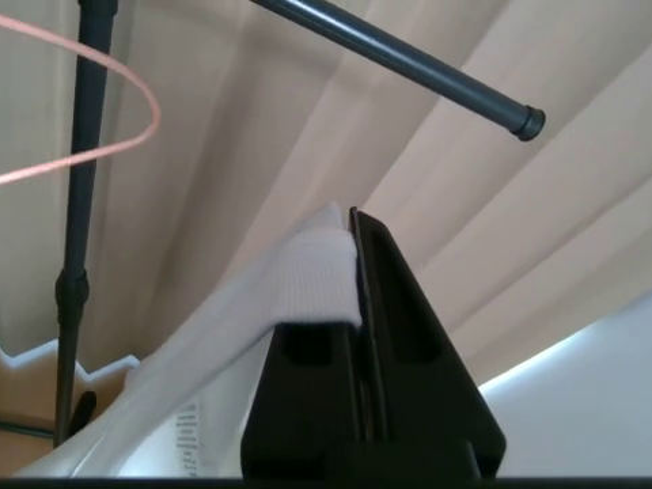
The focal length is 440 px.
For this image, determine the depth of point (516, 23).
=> approx. 519mm
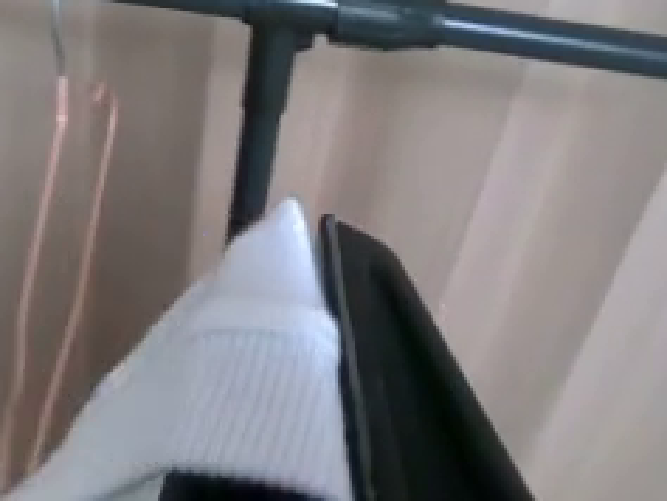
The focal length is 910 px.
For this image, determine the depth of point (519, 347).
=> approx. 927mm
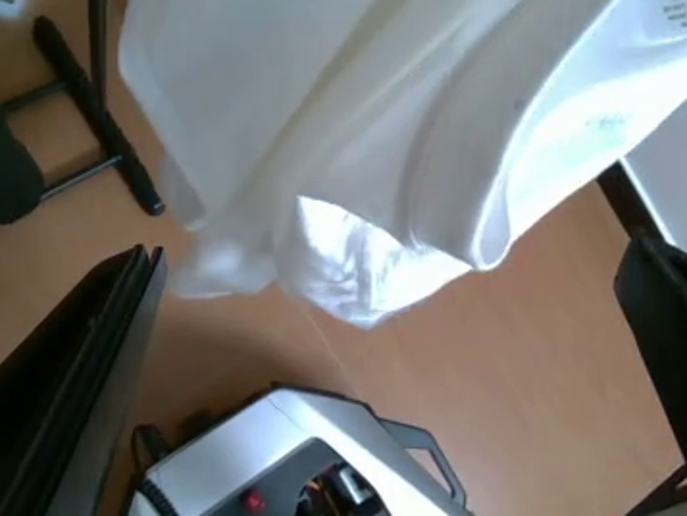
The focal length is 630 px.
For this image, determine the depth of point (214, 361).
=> approx. 1185mm
